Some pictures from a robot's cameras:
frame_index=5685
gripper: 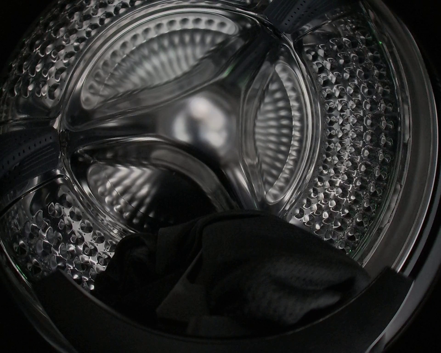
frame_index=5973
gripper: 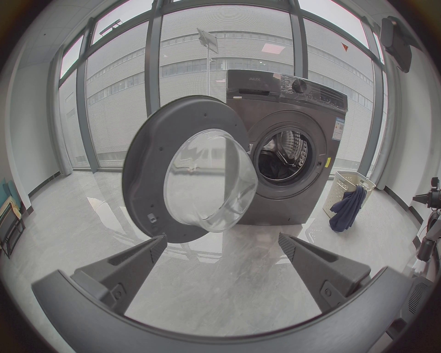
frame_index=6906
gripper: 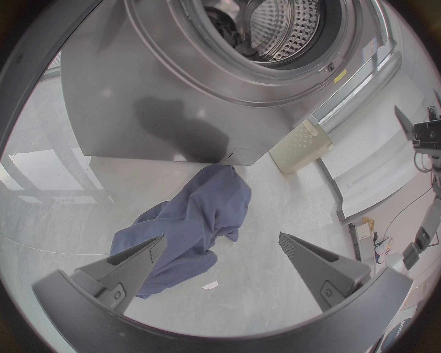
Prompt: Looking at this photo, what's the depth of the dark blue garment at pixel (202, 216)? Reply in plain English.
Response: Close to 26.3 centimetres.

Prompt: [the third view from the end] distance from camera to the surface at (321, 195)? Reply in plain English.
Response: That's 19.0 centimetres.

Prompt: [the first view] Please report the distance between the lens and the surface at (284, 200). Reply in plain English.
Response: Somewhere near 24.8 centimetres.

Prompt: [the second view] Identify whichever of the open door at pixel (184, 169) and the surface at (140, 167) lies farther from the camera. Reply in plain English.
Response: The more distant is the open door at pixel (184, 169).

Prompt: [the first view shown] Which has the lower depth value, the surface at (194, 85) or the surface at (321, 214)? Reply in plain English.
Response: The surface at (194, 85) is closer to the camera.

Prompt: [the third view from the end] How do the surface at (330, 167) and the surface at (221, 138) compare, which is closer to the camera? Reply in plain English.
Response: The surface at (221, 138), I think.

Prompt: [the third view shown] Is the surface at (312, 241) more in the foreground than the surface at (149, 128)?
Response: No.

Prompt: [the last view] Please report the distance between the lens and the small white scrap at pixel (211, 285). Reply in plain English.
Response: I'd estimate 23.4 centimetres.

